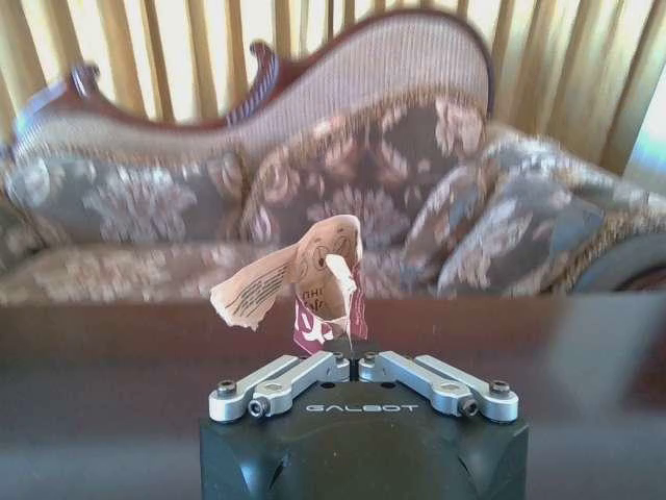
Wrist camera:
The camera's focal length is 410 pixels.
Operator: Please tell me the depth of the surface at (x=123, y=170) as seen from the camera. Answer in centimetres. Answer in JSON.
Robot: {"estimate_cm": 122.4}
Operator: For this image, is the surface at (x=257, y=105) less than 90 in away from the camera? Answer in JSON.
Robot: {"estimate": true}
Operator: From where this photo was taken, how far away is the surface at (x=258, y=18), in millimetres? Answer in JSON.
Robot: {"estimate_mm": 1706}
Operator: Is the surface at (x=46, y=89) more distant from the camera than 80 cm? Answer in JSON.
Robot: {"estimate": true}
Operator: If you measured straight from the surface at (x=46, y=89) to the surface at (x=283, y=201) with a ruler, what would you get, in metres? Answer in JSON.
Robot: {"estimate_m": 1.408}
